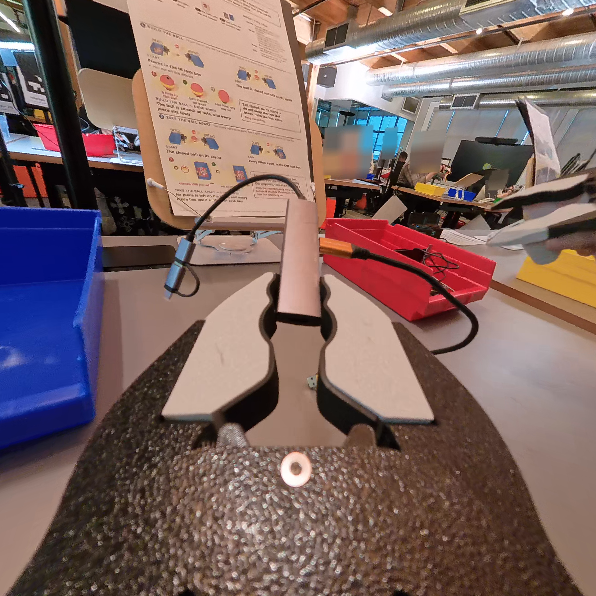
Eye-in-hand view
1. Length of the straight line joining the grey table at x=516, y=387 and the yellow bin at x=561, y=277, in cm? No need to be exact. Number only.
51
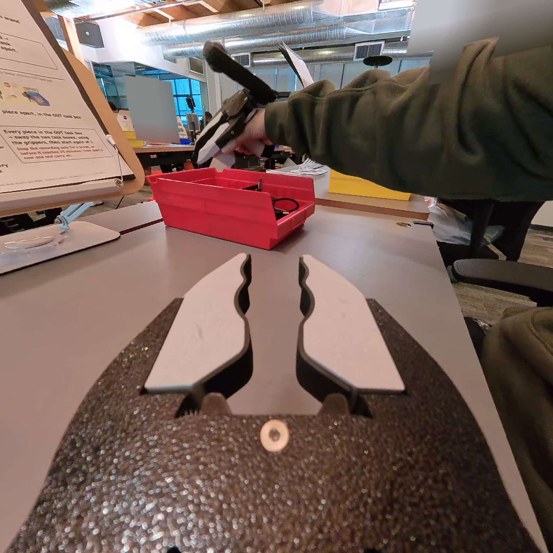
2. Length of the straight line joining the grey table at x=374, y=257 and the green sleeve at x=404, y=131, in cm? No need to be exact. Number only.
19
